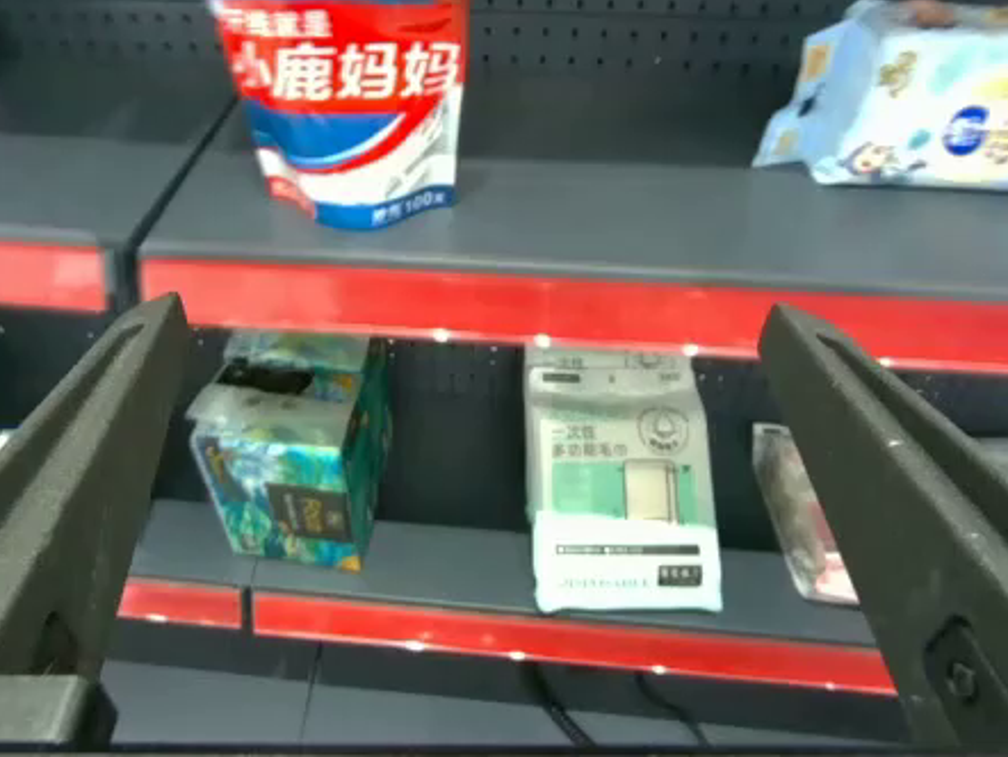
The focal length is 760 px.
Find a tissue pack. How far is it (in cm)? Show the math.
Position in the image: (954, 96)
Edges: (953, 186), (957, 6)
Apparent size = √((957 − 953)² + (186 − 6)²) = 180 px
Physical size ≈ 10.9 cm
Distance from the camera = focal length × physical size / apparent size = 760 × 10.9 / 180 = 46.0 cm
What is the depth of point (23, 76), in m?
0.669
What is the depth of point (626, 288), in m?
0.424
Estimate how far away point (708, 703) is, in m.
1.024
